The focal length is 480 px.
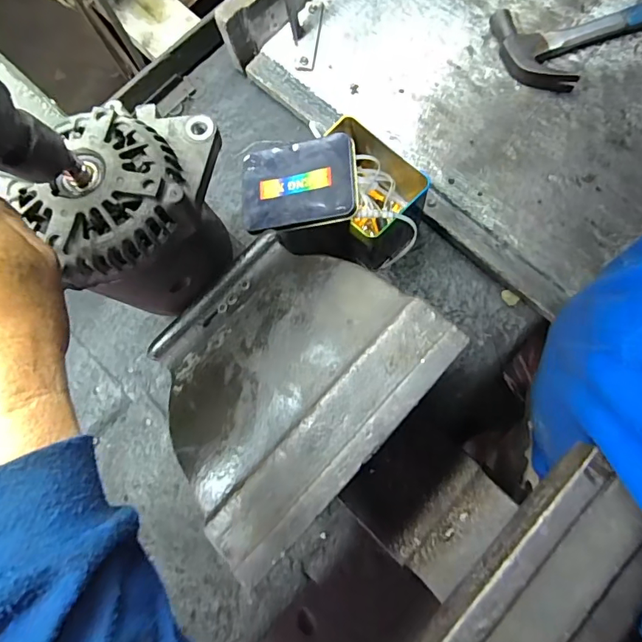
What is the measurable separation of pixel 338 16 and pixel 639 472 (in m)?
0.63

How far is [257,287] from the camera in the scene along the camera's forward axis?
40.0 centimetres

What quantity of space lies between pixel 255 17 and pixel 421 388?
0.53 metres

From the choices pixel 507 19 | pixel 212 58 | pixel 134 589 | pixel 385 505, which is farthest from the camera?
pixel 212 58

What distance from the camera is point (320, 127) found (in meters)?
0.60

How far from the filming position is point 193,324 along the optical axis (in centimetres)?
40.8

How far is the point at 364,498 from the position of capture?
1.350 ft

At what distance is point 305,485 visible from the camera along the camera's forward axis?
300 millimetres

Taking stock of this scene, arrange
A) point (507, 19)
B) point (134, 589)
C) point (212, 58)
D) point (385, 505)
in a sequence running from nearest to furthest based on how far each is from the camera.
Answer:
point (134, 589) → point (385, 505) → point (507, 19) → point (212, 58)

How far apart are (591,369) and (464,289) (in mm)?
272

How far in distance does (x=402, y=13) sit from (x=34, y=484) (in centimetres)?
68.5

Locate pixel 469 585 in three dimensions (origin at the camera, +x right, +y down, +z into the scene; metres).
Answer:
(0.089, 0.156, 0.300)

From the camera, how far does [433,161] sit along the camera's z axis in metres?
0.57

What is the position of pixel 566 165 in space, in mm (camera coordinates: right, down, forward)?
(303, -191, 555)

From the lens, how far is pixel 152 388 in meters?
0.60

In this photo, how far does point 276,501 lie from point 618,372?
0.22 meters

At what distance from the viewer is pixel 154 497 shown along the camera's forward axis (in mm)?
570

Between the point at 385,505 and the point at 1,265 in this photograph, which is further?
the point at 385,505

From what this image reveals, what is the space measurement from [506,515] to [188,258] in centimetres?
32.2

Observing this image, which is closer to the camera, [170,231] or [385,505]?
[170,231]

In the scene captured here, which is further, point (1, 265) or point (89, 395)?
point (89, 395)

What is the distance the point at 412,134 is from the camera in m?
0.58

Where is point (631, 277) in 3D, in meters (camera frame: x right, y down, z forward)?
(0.220, -0.031, 0.327)
